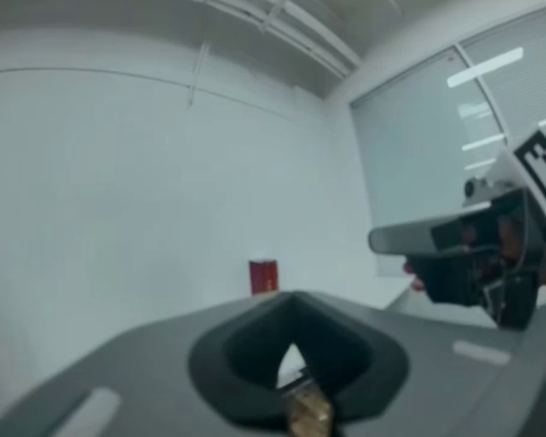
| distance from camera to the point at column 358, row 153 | 1.41 meters |
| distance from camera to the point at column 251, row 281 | 1.01 meters |
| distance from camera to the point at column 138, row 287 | 0.74 meters |
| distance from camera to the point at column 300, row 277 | 1.23 meters |
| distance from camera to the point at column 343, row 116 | 1.52 meters |
